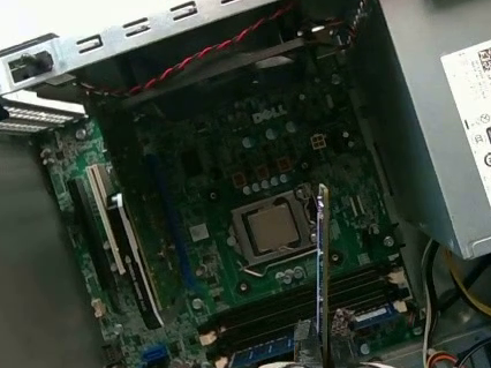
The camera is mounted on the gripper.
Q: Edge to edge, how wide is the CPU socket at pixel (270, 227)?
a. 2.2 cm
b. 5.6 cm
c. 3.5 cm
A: b
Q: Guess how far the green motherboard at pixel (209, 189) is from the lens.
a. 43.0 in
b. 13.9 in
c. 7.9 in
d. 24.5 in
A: b
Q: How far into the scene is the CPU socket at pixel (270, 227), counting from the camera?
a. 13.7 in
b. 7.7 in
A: a
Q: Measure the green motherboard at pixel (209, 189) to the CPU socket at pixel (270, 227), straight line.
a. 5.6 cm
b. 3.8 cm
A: a
